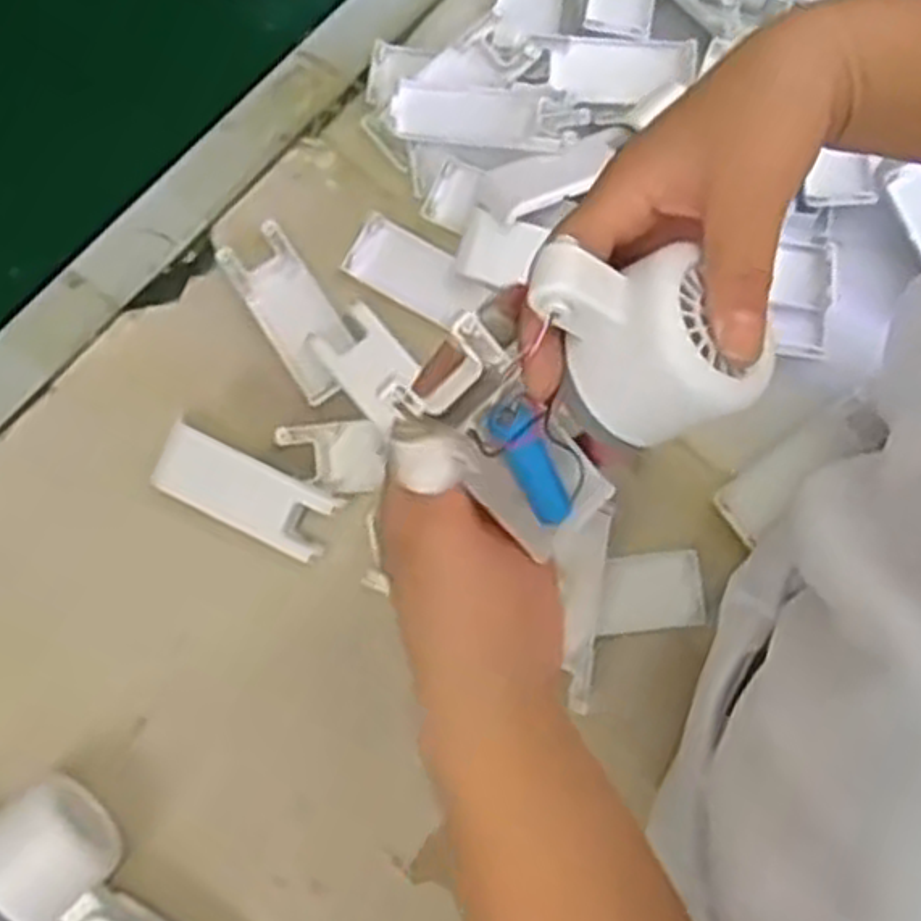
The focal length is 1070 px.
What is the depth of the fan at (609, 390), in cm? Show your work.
Opposite edges: (409, 491), (696, 248)
True size ≈ 12.5 cm
Size in pixels = √((696 - 409)² + (491 - 248)²) = 376 px
Distance from the camera = focal length × true size / size in pixels = 1070 × 12.5 / 376 = 35.6 cm
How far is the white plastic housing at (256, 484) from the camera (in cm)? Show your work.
Opposite edges: (156, 463), (323, 543)
True size ≈ 10.0 cm
Size in pixels = √((323 - 156)² + (543 - 463)²) = 185 px
Distance from the camera = focal length × true size / size in pixels = 1070 × 10.0 / 185 = 57.8 cm
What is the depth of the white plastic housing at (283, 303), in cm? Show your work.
Opposite edges: (225, 246), (328, 402)
True size ≈ 10.6 cm
Size in pixels = √((328 - 225)² + (402 - 246)²) = 187 px
Distance from the camera = focal length × true size / size in pixels = 1070 × 10.6 / 187 = 60.7 cm
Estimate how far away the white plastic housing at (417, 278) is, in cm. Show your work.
Opposite edges: (354, 239), (479, 309)
True size ≈ 8.2 cm
Size in pixels = √((479 - 354)² + (309 - 239)²) = 143 px
Distance from the camera = focal length × true size / size in pixels = 1070 × 8.2 / 143 = 61.4 cm
